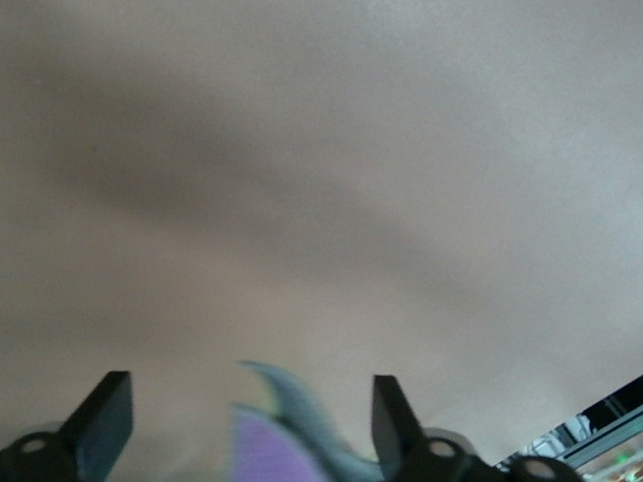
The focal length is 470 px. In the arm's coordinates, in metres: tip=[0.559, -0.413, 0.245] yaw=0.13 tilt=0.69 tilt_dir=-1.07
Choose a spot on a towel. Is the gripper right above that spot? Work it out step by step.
Towel: at (285, 458)
Going straight down, the gripper lands at: (169, 101)
Offset right in the picture ~ 0.014 m
Offset up in the picture ~ -0.070 m
Picture right, in the arm's axes = (cos(yaw), sin(yaw)) = (cos(0.13), sin(0.13)) = (0.992, 0.130)
Picture up, in the arm's axes = (-sin(yaw), cos(yaw)) = (-0.130, 0.992)
Move = offset right * picture right + offset up * picture up = 0.014 * (0.992, 0.130) + (-0.070) * (-0.130, 0.992) = (0.023, -0.068) m
Goal = tip + move = (0.559, -0.413) + (0.023, -0.068) = (0.582, -0.481) m
Distance to move = sqrt(0.023**2 + (-0.068)**2) = 0.072 m
Lined up (within 0.02 m)? 0.072 >= 0.02, so no
